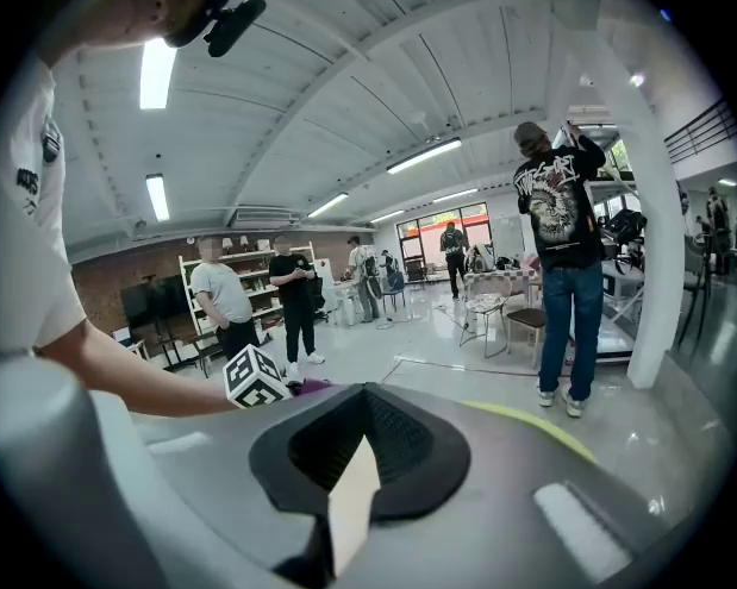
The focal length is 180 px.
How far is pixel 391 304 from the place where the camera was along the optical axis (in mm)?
4517

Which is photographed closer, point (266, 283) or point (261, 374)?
point (261, 374)

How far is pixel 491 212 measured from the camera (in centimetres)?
477.9

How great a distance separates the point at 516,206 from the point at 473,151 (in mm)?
2997

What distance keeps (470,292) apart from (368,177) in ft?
8.928

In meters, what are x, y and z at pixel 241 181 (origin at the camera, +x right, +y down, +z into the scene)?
(-2.005, -1.797, 2.216)

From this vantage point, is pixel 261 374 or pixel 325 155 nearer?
pixel 261 374

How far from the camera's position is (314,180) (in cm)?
300.5

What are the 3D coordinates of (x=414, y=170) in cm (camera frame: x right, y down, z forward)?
(98.2, -260.6, 330.8)

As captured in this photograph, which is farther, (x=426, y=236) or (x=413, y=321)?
(x=426, y=236)

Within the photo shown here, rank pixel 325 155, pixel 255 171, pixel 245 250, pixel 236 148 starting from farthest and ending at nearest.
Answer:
pixel 245 250
pixel 325 155
pixel 255 171
pixel 236 148

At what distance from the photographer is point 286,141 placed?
70.57 inches

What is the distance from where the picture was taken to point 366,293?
11.492ft

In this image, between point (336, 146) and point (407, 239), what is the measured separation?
3.455 m

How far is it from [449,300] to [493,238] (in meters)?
3.166

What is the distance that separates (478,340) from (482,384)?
0.786 metres

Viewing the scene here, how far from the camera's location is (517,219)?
4.418 metres

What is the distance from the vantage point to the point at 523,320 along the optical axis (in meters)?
1.301

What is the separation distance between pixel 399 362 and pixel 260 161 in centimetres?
300.3

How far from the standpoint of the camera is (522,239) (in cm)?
448.1

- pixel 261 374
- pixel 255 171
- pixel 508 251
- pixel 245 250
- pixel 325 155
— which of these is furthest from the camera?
pixel 508 251

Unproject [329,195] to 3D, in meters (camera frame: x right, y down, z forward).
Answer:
(-0.883, -2.239, 3.732)

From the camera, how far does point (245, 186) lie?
2.189 m
